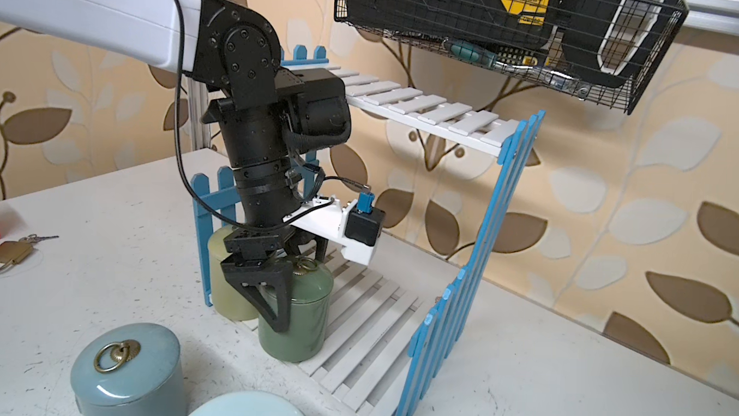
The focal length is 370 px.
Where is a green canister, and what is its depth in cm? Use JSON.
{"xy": [294, 346], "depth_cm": 42.3}
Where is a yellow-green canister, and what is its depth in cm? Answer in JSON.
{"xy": [235, 307], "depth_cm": 43.2}
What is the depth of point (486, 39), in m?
0.396
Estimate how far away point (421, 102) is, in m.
0.396
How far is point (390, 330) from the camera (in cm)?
50.8
